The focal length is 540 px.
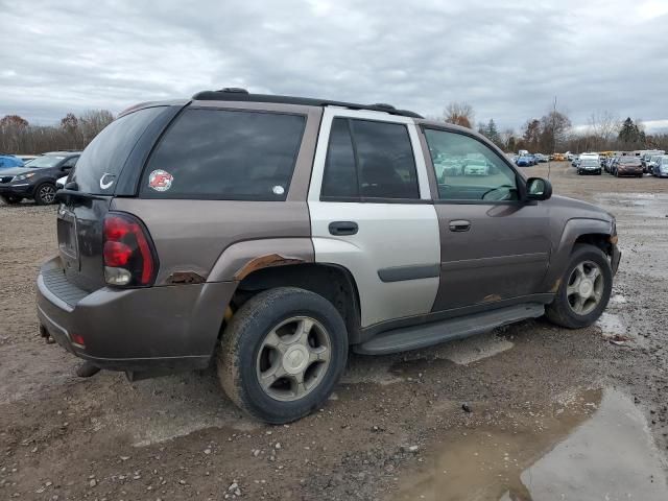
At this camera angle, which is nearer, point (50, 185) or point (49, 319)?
point (49, 319)

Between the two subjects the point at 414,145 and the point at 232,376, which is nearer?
the point at 232,376

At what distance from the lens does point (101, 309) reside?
2699mm

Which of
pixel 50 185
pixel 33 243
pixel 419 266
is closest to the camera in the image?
pixel 419 266

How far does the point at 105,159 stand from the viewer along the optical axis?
10.4 ft

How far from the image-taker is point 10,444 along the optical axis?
2.98 metres

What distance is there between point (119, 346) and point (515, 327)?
3.61 m

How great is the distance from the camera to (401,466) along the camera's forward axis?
9.29 feet

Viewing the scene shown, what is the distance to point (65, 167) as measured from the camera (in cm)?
1598

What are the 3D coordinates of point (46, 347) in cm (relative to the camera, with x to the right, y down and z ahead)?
(-231, 77, 431)

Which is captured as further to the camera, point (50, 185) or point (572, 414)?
point (50, 185)

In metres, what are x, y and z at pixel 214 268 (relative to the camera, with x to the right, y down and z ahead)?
(-0.63, 0.10, 2.84)

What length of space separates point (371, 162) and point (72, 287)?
198 cm

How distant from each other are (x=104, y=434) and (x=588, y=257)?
13.5 ft

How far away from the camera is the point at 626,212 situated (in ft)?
52.0

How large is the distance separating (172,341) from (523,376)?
2.53 meters

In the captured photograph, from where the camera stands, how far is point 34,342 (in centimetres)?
440

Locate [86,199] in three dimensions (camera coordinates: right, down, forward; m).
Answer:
(-1.37, -0.28, 2.96)

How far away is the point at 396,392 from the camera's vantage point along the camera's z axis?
12.0 ft

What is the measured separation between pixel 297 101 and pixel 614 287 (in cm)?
495

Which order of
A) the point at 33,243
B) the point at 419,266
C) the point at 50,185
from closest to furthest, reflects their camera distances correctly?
the point at 419,266 < the point at 33,243 < the point at 50,185

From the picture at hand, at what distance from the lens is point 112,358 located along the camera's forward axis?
9.11 ft

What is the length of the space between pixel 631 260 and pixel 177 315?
7.53 m
